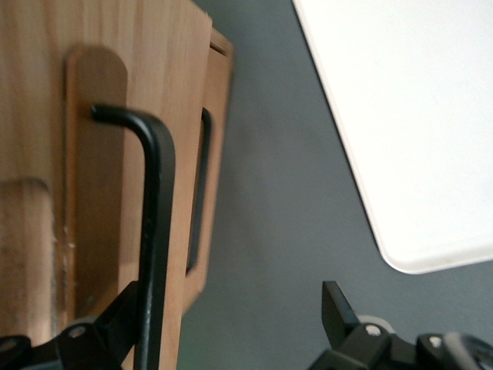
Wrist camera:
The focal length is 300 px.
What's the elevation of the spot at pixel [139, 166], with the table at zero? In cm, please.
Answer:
24.1 centimeters
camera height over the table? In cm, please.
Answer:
38.3 centimeters
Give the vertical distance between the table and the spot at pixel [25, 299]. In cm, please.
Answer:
30.2 centimeters
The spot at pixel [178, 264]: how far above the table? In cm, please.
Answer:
21.1 centimeters
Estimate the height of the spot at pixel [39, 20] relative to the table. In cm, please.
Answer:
29.2 centimeters
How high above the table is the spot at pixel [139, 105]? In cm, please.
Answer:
24.6 centimeters
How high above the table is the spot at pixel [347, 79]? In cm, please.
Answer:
0.0 centimeters
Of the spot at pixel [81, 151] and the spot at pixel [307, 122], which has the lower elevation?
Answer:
the spot at pixel [307, 122]
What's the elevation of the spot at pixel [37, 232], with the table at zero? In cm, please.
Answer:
29.6 centimeters
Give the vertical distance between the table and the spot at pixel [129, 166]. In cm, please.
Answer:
24.9 centimeters
